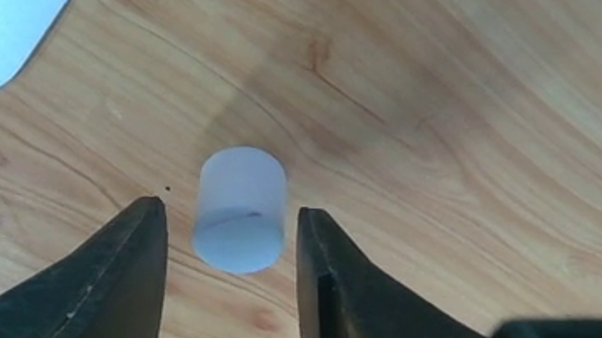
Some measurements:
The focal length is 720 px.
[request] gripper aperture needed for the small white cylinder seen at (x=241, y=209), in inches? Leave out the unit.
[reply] 0.7
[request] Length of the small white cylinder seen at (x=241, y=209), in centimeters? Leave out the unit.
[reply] 2.7
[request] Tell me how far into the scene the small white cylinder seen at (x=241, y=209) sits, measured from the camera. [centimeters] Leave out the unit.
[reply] 14.8
